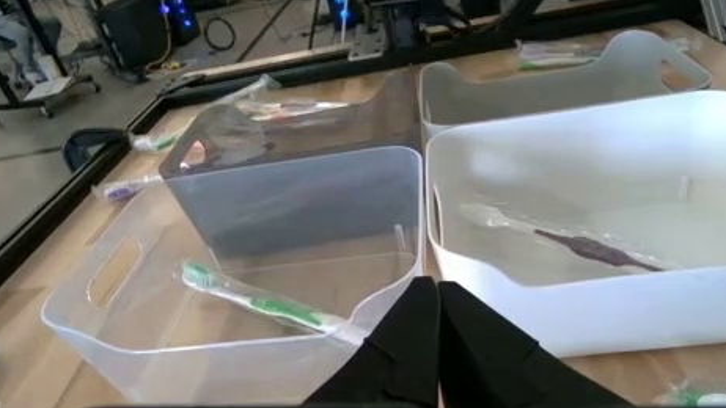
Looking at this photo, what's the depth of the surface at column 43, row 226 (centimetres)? 51.8 centimetres or so.
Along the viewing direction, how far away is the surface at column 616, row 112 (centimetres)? Roughly 31.4 centimetres from the viewpoint.
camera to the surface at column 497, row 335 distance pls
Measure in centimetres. Its depth is about 7.7 centimetres.
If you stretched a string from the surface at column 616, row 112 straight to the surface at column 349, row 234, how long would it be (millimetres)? roughly 203 millimetres
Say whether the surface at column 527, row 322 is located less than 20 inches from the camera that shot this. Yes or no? yes
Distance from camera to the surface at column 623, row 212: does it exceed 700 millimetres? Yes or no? no
